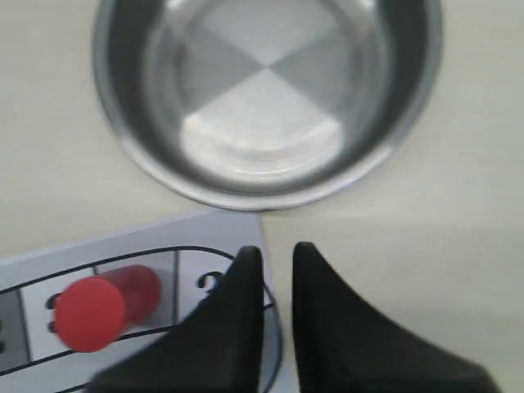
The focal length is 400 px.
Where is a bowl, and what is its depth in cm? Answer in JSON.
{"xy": [115, 124], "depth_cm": 20.3}
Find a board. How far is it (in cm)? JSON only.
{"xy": [49, 255], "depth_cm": 24.2}
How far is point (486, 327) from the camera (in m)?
0.23
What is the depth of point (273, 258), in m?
0.24
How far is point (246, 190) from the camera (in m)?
0.23
